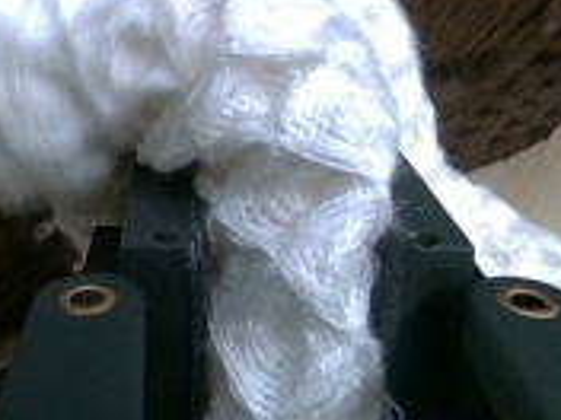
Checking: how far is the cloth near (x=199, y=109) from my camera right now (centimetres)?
About 7.6 centimetres from the camera.
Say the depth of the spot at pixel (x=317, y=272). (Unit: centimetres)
Its depth is about 7.4 centimetres.
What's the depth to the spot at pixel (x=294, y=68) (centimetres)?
It's 7.4 centimetres away.
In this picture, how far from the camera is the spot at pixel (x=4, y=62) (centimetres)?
It's 8.0 centimetres away.
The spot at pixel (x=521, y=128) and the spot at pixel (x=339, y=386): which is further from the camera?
The spot at pixel (x=521, y=128) is deeper.
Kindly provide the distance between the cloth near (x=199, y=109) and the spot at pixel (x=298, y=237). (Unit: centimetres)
About 1.8 centimetres.
